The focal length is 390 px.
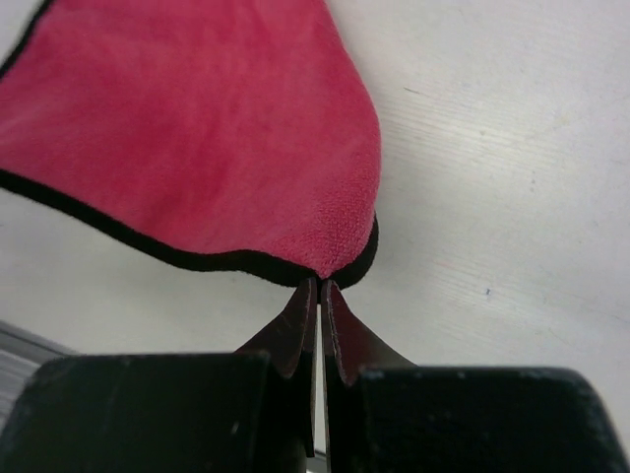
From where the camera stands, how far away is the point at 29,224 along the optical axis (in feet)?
1.032

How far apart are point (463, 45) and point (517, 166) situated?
82 mm

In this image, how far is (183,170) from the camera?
22.4cm

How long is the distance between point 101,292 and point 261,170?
0.629 ft

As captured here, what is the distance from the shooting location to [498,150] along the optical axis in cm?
24.4

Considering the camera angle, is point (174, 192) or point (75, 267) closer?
point (174, 192)

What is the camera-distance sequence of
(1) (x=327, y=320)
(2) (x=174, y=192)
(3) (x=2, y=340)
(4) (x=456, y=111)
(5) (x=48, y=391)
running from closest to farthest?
(5) (x=48, y=391), (1) (x=327, y=320), (2) (x=174, y=192), (4) (x=456, y=111), (3) (x=2, y=340)

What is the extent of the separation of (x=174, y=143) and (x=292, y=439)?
0.663 feet

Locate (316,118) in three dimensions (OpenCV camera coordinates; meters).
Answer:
(-0.004, -0.070, 0.217)

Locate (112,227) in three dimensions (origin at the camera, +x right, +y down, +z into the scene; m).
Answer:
(-0.164, -0.012, 0.299)

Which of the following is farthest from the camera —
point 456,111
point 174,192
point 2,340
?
point 2,340

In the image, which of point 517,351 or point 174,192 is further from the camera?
point 517,351

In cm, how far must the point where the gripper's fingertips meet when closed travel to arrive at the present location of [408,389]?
11.8

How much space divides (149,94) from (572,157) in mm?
258

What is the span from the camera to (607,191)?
23.7cm

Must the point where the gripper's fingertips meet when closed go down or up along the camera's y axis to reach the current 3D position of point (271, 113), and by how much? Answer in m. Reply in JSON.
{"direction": "up", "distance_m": 0.091}

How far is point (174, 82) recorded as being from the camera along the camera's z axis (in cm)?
22.3

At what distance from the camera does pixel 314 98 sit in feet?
0.725

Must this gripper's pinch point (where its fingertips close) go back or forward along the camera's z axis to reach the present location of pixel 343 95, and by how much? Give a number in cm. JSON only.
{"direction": "forward", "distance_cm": 7.2}

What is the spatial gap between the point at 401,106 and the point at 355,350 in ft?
0.674

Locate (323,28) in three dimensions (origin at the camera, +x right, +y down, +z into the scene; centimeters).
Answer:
(0.0, -13.0, 23.4)

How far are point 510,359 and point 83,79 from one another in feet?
1.065

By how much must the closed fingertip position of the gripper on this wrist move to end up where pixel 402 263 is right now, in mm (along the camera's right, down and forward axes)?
(56, -4, 118)

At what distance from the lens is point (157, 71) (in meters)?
0.224

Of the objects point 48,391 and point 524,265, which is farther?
point 524,265

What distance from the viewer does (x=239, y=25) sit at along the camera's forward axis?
233mm

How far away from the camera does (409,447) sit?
0.029m
